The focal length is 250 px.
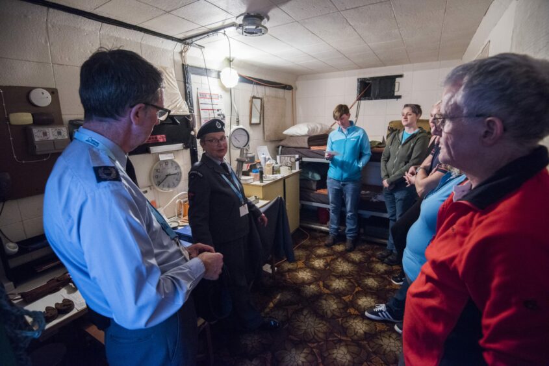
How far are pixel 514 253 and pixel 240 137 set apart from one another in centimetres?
304

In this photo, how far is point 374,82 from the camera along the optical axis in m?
4.18

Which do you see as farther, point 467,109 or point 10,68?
point 10,68

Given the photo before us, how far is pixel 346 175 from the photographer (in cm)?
307

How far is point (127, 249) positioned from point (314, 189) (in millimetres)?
3259

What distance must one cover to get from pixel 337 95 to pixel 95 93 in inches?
169

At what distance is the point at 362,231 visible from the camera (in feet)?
11.4

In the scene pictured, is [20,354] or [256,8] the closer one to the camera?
[20,354]

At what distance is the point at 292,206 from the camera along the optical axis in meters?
3.57

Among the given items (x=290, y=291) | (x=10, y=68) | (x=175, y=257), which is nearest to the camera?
(x=175, y=257)

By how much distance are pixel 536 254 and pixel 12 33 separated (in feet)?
8.58

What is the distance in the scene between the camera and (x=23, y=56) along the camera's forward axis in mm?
1563

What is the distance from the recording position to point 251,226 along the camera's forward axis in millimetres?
1999

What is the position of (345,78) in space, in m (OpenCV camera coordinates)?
(1.25, -1.85, 4.38)

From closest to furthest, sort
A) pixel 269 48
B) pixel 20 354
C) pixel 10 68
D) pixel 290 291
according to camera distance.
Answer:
pixel 20 354 → pixel 10 68 → pixel 290 291 → pixel 269 48

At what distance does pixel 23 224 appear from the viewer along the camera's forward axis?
5.34ft

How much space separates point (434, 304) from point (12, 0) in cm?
262

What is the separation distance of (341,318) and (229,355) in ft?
3.06

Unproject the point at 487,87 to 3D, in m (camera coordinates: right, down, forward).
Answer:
(0.56, -0.25, 0.65)

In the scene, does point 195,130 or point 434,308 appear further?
point 195,130

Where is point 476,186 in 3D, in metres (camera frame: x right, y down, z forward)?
(0.58, 0.01, 0.71)

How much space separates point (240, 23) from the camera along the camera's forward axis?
2064 mm

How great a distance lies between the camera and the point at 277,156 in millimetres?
3967
